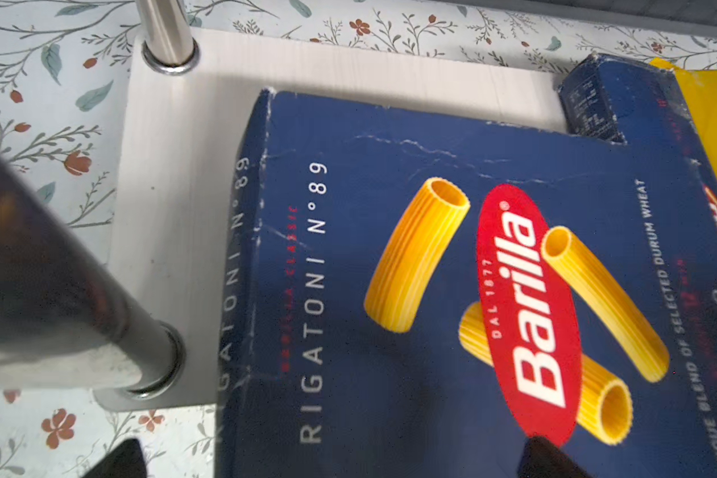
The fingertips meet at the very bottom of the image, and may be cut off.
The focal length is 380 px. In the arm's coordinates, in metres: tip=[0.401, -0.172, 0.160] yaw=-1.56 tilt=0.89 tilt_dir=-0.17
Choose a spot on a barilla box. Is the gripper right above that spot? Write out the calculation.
Barilla box: at (481, 286)
Going straight down, the gripper lands at: (319, 457)
Offset right in the picture ≈ 0.060 m
Offset up in the picture ≈ 0.048 m
Picture right, in the arm's axes = (cos(yaw), sin(yaw)) = (cos(-1.56), sin(-1.56)) = (0.011, -1.000)
Picture up, in the arm's axes = (-sin(yaw), cos(yaw)) = (1.000, 0.011)
Move = offset right × picture right + offset up × picture up = 0.060 × (0.011, -1.000) + 0.048 × (1.000, 0.011) = (0.049, -0.059) m
New position = tip + move = (0.401, -0.172) + (0.049, -0.059) = (0.450, -0.231) m
Distance to move = √(0.049² + (-0.059)²) = 0.077 m
Lined up (within 0.02 m)? 0.077 ≥ 0.02, so no
